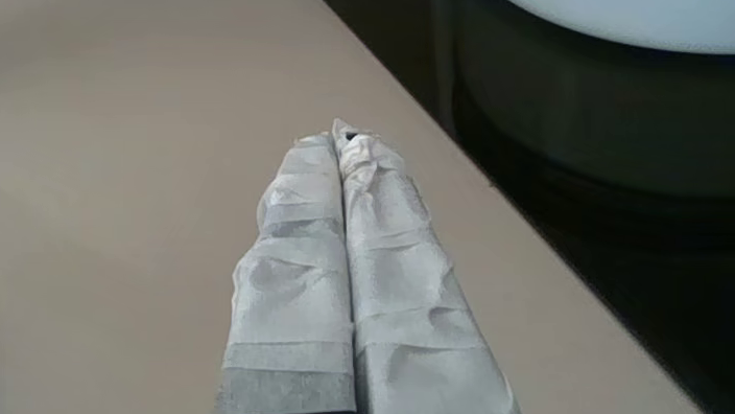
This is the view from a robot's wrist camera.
### Would pixel (149, 152) be farther from the viewpoint than pixel (227, 4)?
Nope.

### Let me know the depth of pixel (588, 396). (Unit: centimeters) A rough figure will do.
Looks like 27 centimetres.

### Tell me the distance from the viewpoint to pixel (56, 29). (Unit: centimeters) A rough figure will do.
That's 51 centimetres.

### Which is the closer of the two, pixel (674, 281) or pixel (491, 166)?
It's pixel (674, 281).

### Tell me how far into the scene pixel (69, 281) sits, measured from the camera. (Unit: centimeters) A rough figure will do.
Roughly 34 centimetres.

